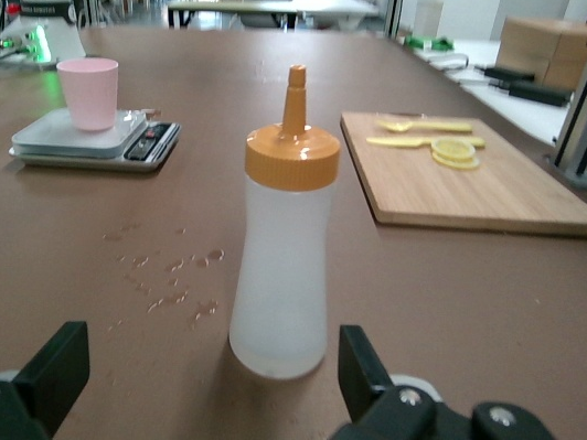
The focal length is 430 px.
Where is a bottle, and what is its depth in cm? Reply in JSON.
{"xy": [278, 324], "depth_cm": 26.7}
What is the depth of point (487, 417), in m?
0.095
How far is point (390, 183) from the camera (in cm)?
51.0
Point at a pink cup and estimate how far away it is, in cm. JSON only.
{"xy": [89, 78], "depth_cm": 52.8}
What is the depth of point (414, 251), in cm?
41.6
